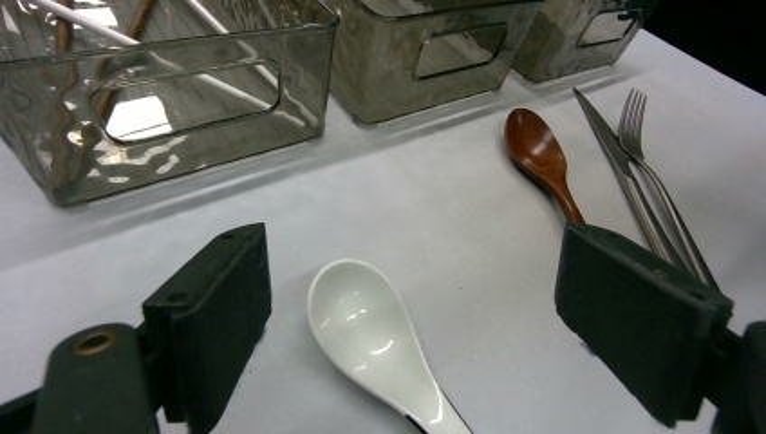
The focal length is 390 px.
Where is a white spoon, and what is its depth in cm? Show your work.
Pixel: (362, 330)
Edge pixels: (347, 375), (416, 339)
Size in pixels = √((416 − 347)² + (375 − 339)²) = 78 px
Actual size ≈ 3.4 cm
Distance = focal length × actual size ÷ size in pixels = 390 × 3.4 ÷ 78 = 17.0 cm
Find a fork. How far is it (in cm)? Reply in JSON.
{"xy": [631, 122], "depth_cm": 34.1}
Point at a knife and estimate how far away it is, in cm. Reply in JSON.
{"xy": [658, 239], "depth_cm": 24.8}
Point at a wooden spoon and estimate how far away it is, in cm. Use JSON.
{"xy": [535, 150], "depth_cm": 26.8}
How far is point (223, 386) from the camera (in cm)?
7.3
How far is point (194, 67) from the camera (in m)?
0.172
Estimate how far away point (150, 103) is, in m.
0.240
